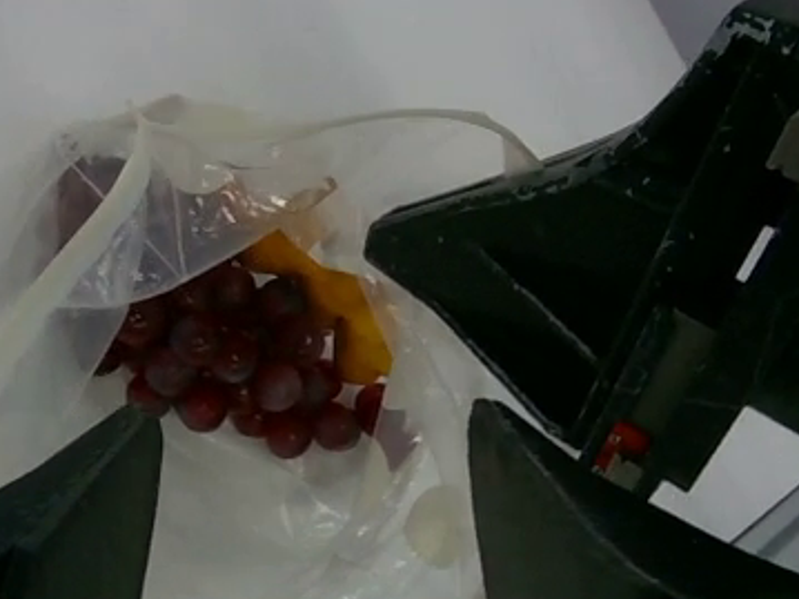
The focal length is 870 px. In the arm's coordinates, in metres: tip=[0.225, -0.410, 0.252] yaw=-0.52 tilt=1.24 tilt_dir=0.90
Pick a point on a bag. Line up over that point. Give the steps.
Bag: at (317, 557)
Where the gripper would land: (88, 534)
Offset right in the image ≈ 0.101 m
Offset up in the image ≈ -0.005 m
Image right, in the arm's axes = (cos(yaw), sin(yaw)) = (cos(-0.52), sin(-0.52)) = (0.868, -0.497)
Image up, in the arm's axes = (-sin(yaw), cos(yaw)) = (0.497, 0.868)
Move = offset right * image right + offset up * image up = 0.101 * (0.868, -0.497) + (-0.005) * (0.497, 0.868) = (0.085, -0.055) m
New position = tip + move = (0.225, -0.410) + (0.085, -0.055) = (0.310, -0.465) m
Distance to move = sqrt(0.085^2 + (-0.055)^2) = 0.101 m
Lined up already (within 0.02 m)? 0.101 >= 0.02, so no
